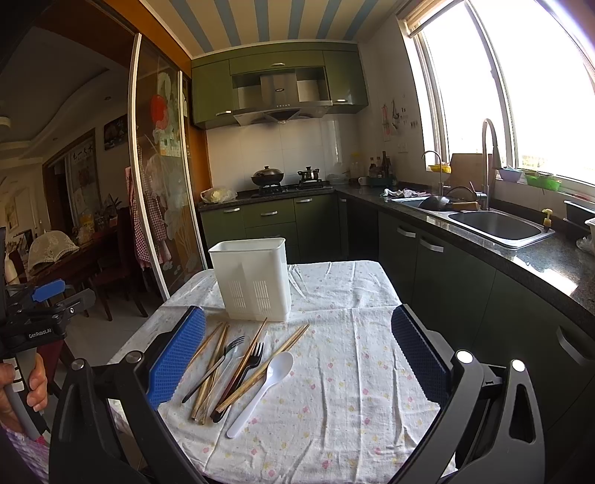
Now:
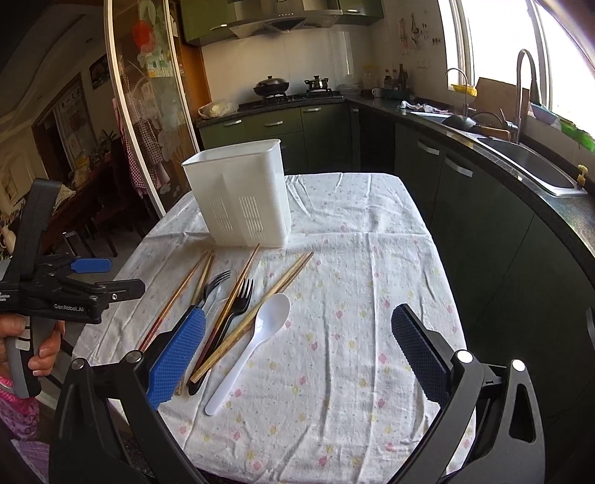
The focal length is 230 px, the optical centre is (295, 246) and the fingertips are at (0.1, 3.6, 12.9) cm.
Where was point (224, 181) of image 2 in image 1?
[242, 268]
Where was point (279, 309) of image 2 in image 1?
[285, 363]
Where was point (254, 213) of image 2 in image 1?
[264, 294]
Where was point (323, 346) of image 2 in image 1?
[319, 386]
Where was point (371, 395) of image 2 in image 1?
[358, 416]
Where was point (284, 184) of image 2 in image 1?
[287, 272]
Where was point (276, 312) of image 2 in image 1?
[282, 365]
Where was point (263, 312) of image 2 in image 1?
[273, 365]
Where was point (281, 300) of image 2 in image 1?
[286, 357]
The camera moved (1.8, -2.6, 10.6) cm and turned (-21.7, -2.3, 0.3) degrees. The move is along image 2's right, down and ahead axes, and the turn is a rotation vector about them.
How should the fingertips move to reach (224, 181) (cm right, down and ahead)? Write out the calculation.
In image 1: (242, 268)
Lens distortion: too large to triangulate
Estimated depth: about 29.8 cm
Right of the camera: about -9.9 cm
Down from the camera: about -8.9 cm
From the fingertips = (right, down, depth) - fingertips = (-9.9, -8.9, 29.8) - (0.1, 3.6, 12.9) = (-10.0, -12.5, 16.9) cm
Would the fingertips close on that exact spot? no
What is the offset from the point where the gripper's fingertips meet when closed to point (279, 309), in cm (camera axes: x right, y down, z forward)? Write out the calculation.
In image 1: (285, 363)
Lens distortion: too large to triangulate
Estimated depth: about 26.8 cm
Right of the camera: about -1.9 cm
Down from the camera: about 7.6 cm
From the fingertips = (right, down, depth) - fingertips = (-1.9, 7.6, 26.8) - (0.1, 3.6, 12.9) = (-2.0, 4.0, 13.9) cm
Would the fingertips close on that exact spot? no
